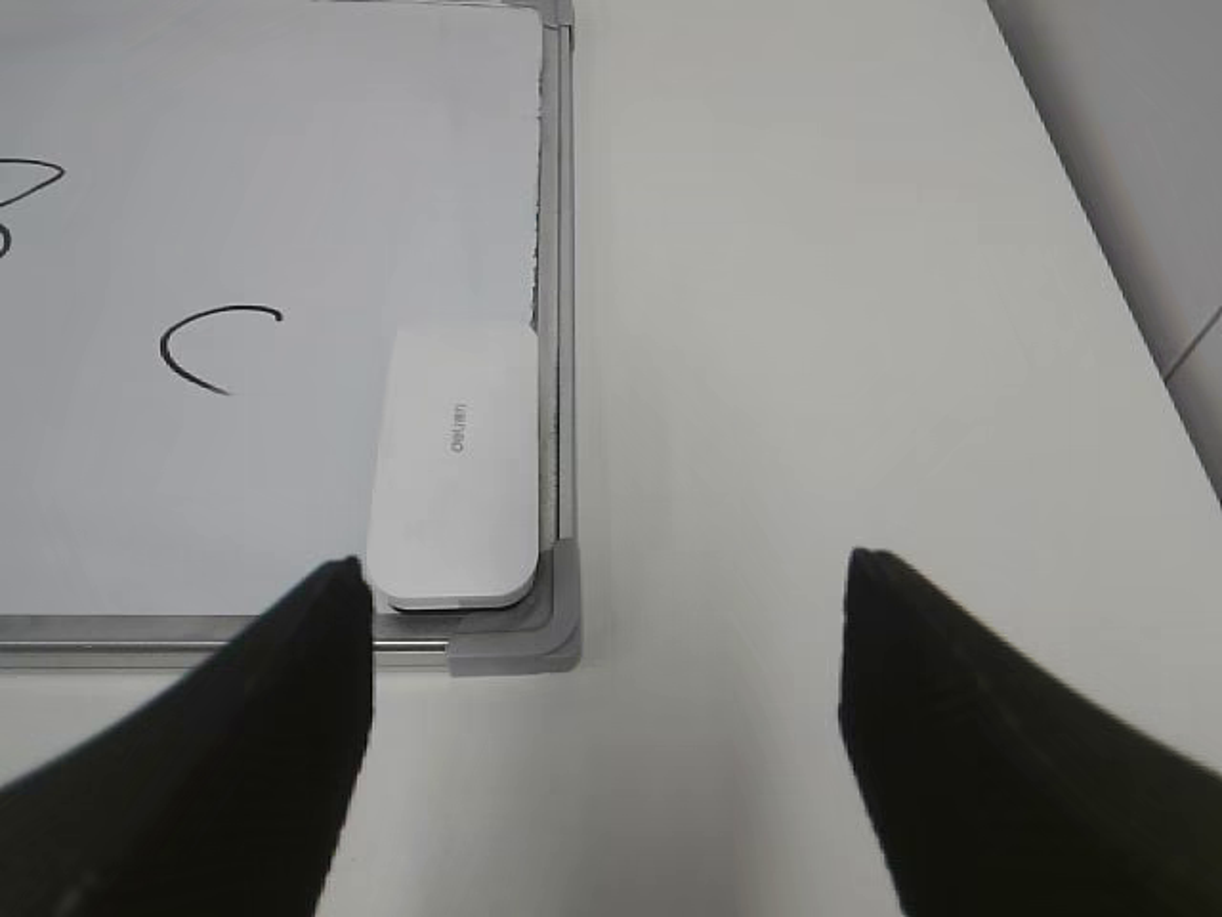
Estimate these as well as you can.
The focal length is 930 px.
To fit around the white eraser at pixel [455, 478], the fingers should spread 6cm.
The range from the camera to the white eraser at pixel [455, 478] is 35cm.
